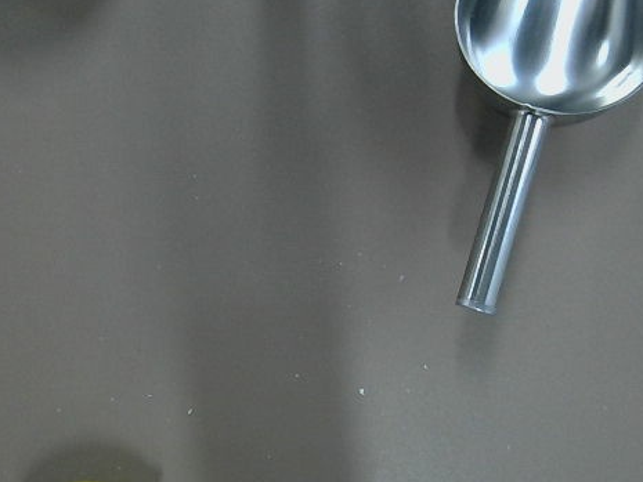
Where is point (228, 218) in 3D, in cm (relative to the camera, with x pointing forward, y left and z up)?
(35.7, 5.1, 1.2)

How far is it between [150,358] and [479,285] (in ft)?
0.63

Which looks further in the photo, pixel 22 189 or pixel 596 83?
pixel 22 189

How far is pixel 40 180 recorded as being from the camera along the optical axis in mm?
371

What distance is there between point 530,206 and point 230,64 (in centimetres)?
18.0

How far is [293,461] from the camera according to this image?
35.2 centimetres

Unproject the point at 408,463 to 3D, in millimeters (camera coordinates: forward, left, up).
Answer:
(344, -47, -121)

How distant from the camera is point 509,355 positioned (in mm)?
337

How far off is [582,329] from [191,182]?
8.90 inches

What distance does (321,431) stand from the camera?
350mm

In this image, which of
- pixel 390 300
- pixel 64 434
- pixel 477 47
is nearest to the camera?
pixel 477 47

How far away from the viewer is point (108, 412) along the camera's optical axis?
1.201 ft

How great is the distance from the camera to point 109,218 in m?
0.37

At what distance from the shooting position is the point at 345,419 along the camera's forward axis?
348mm

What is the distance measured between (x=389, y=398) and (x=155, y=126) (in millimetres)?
199

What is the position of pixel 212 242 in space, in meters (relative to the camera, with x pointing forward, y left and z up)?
(0.358, 0.061, -0.001)

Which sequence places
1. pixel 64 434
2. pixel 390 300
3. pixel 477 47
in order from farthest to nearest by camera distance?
pixel 64 434
pixel 390 300
pixel 477 47

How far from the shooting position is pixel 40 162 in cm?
37.1

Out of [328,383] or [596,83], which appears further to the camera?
[328,383]

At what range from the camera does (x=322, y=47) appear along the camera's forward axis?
13.77 inches

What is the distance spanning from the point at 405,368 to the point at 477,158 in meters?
0.12

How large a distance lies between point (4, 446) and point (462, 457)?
262 mm

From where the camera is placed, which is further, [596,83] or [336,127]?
[336,127]
